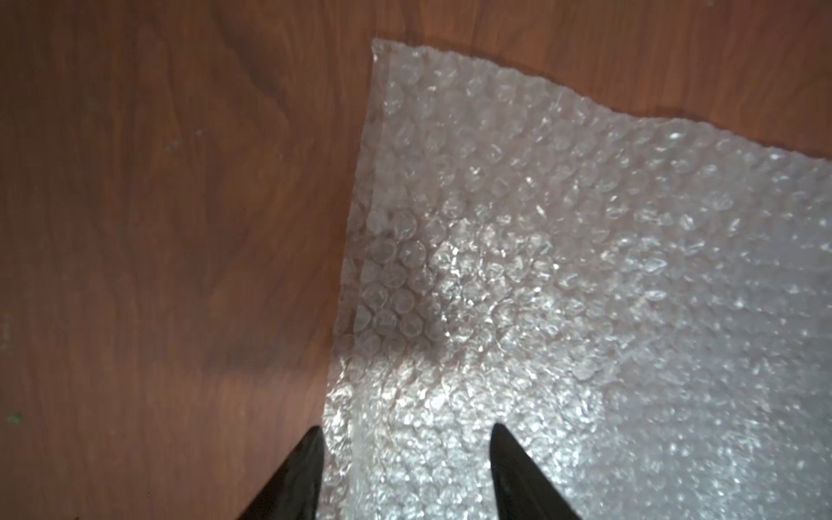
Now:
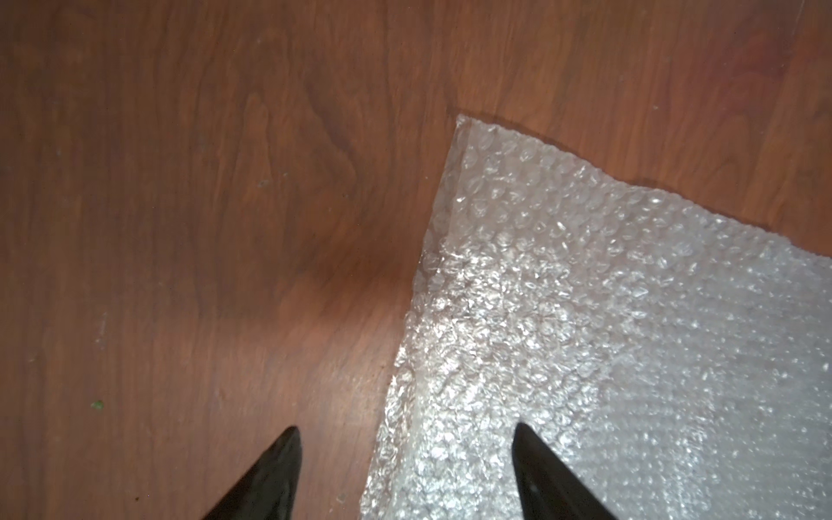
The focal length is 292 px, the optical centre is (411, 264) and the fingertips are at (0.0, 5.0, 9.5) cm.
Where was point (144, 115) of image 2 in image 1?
[13, 66]
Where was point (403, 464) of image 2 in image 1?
[354, 491]
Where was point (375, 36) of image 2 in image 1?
out of view
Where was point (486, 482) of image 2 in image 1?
[462, 508]
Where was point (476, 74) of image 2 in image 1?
out of view
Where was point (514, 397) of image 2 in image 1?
[490, 408]
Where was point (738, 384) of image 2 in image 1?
[804, 376]
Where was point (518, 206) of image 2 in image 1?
[468, 160]
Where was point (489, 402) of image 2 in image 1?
[457, 416]
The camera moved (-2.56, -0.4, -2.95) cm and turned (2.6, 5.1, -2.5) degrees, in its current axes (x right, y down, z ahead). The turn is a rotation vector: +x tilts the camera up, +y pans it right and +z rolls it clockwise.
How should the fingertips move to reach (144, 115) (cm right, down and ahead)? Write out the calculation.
In image 1: (13, 66)
Lens distortion: small
With the camera's turn undone = (13, 66) rotated by (-2.6, -5.1, 2.5) degrees = (-45, 40)
Disparity in x = -45 - 144 = -189 px
Pixels from centre = -45 - 411 = -456 px
Depth = (focal length * move right - pixels from centre * move ahead) / disparity = (292 * (-2.56) - (-456) * (-2.95)) / (-189) = (-747.52 - 1345.2) / (-189) = -2092.72 / (-189) = 11.1 cm
Right of the camera ~ -10.2 cm
Down from the camera ~ -5.4 cm
Offset = (right, down, depth) - fingertips = (-10.2, -5.4, 11.1) - (0.0, 5.0, 9.5) = (-10.2, -10.4, 1.6) cm
Between the fingers? no
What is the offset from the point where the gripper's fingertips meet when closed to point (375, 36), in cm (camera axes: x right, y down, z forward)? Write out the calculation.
In image 1: out of view, so can't triangulate
Depth by eye ~ 12.1 cm
Right of the camera ~ -1.5 cm
Down from the camera ~ -8.9 cm
Offset = (right, down, depth) - fingertips = (-1.5, -8.9, 12.1) - (0.0, 5.0, 9.5) = (-1.5, -13.9, 2.6) cm
Between the fingers? no
